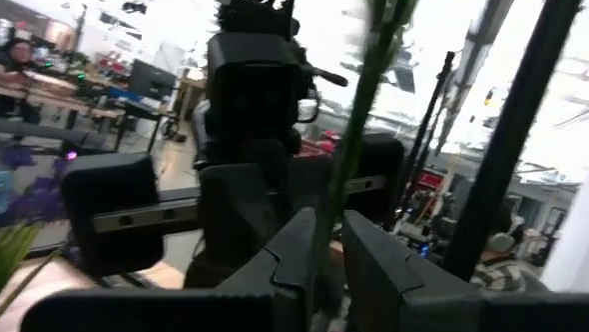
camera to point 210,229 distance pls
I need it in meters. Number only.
0.168
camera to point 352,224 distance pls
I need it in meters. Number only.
0.093
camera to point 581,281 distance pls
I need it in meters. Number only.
3.551
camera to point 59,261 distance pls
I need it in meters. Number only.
0.703
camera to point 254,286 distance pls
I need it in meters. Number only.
0.059
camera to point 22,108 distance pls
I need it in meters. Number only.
2.759
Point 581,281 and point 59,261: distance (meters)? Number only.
4.868
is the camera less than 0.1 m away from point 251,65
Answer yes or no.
no
